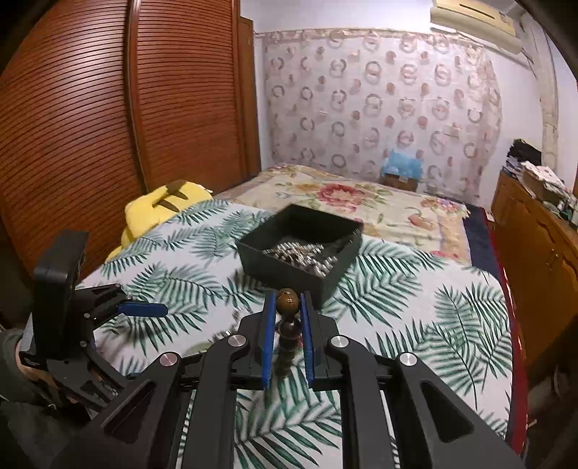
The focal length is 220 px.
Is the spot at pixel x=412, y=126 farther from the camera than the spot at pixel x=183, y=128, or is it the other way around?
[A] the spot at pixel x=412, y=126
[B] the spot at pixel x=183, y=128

A

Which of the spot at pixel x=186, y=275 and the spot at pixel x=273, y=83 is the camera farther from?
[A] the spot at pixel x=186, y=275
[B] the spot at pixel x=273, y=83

B

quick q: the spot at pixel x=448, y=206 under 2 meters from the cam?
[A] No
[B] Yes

B

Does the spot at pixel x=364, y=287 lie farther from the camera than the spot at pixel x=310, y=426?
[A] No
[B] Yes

B

